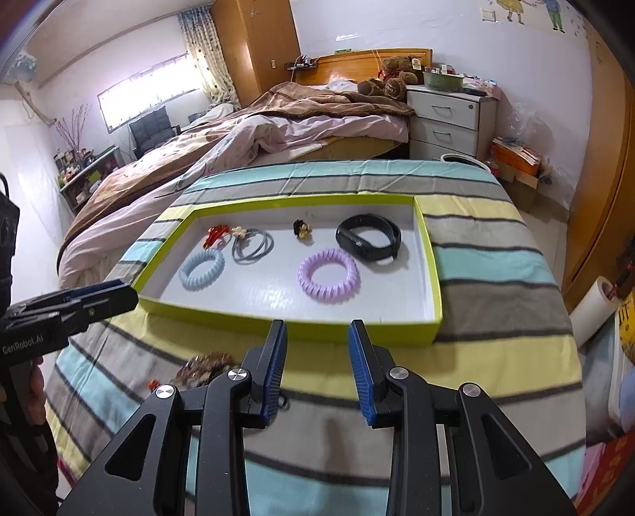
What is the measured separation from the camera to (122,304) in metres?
0.13

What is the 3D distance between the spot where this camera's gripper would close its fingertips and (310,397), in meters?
0.05

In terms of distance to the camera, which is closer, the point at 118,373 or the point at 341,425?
the point at 341,425

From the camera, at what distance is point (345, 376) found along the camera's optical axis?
15.3cm

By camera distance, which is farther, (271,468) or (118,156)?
(118,156)

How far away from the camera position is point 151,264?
9.11 inches

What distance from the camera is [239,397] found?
0.07 metres

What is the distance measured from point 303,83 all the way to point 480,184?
2361mm

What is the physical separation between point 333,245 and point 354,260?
0.103ft

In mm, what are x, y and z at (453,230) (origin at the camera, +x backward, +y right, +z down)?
(-233, 149, -39)

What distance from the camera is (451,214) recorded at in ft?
0.82

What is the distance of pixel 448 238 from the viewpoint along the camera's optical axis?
22.5 cm

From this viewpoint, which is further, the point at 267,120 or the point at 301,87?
the point at 301,87

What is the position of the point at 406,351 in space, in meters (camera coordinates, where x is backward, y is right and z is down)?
(-0.156, 0.064, 0.059)

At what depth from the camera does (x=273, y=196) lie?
1.128 feet

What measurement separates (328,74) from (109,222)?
205.5 centimetres

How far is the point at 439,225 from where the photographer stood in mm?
242

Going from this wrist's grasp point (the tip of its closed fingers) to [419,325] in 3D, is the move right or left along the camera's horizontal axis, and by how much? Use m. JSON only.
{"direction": "right", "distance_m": 0.062}

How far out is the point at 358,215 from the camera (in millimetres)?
250

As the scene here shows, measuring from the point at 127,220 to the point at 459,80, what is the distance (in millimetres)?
1448

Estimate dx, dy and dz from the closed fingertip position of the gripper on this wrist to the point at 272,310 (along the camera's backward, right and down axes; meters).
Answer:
(-0.070, -0.037, 0.000)

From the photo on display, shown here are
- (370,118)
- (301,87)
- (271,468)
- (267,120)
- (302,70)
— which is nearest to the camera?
(271,468)

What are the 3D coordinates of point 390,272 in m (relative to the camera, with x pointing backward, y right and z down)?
(-0.208, 0.066, 0.005)

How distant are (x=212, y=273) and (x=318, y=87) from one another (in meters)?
1.98

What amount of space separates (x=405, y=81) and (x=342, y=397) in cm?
141.8

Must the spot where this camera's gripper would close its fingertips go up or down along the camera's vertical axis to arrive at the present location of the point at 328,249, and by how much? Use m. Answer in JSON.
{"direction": "up", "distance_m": 0.053}

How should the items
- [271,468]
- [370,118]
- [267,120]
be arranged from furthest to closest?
[370,118]
[267,120]
[271,468]
